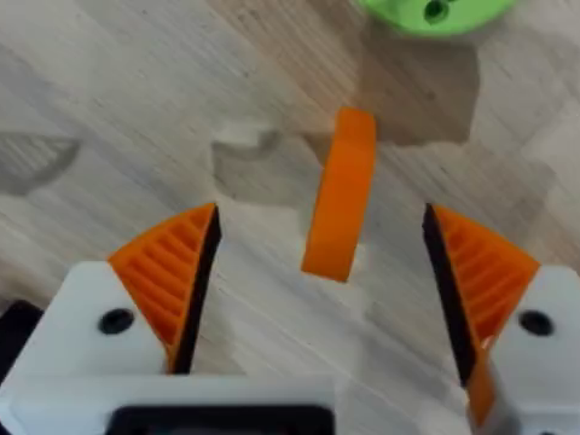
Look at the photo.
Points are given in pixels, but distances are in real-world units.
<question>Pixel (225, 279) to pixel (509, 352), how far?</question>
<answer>As the crow flies, pixel (225, 279) to pixel (509, 352) is 21.0 cm.</answer>
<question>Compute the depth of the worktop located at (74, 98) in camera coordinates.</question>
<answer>From where the picture was taken, the worktop located at (74, 98) is about 25.3 cm away.</answer>
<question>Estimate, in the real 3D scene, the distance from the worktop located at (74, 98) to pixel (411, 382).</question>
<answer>Going straight from the worktop located at (74, 98) to pixel (411, 382) covers 29.9 cm.</answer>
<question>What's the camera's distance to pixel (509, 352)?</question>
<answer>Seen from the camera, pixel (509, 352) lies at a depth of 12.8 cm.</answer>
